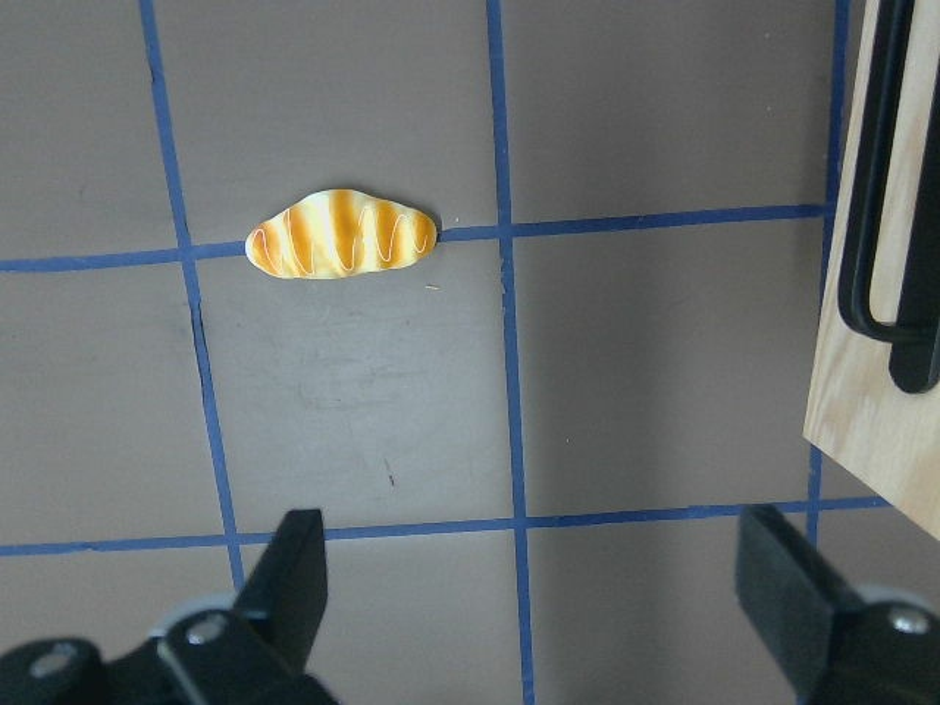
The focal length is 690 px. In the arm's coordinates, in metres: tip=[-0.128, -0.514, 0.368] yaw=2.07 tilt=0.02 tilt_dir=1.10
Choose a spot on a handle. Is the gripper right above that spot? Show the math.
Handle: pixel (877, 188)
Where the gripper would land: (503, 295)
Error right in the picture ≈ 0.149 m
Error up in the picture ≈ 0.073 m
Picture right, in the arm's axes = (cos(yaw), sin(yaw)) = (cos(2.07), sin(2.07)) = (-0.479, 0.878)
Picture up, in the arm's axes = (-sin(yaw), cos(yaw)) = (-0.878, -0.479)
Move = error right × picture right + error up × picture up = 0.149 × (-0.479, 0.878) + 0.073 × (-0.878, -0.479) = (-0.135, 0.096) m
Target = tip + move = (-0.128, -0.514) + (-0.135, 0.096) = (-0.263, -0.418) m
Distance to move = √((-0.135)² + 0.096²) = 0.166 m
Lined up (within 0.02 m)? 0.166 ≥ 0.02, so no
